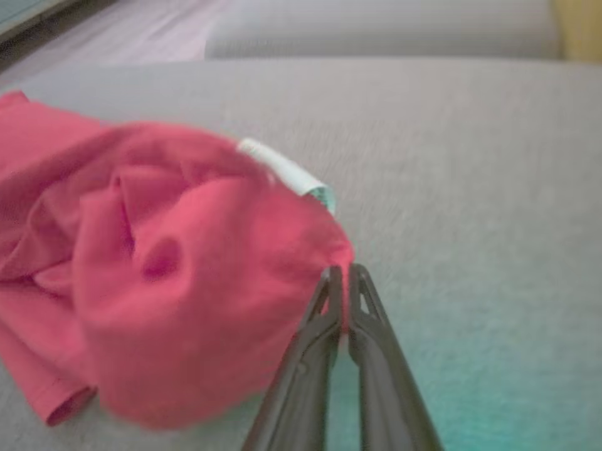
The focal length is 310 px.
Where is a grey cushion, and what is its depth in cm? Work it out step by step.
Pixel: (263, 27)
Opposite edges: (212, 29), (557, 29)
Apparent size = 557 - 212 = 345 px
True size ≈ 51.6 cm
Distance from the camera = focal length * true size / apparent size = 310 * 51.6 / 345 = 46.4 cm
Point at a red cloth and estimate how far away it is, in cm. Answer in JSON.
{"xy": [138, 254], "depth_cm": 10.5}
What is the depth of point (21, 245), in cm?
13.4
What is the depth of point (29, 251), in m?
0.135
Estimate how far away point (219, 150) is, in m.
0.110
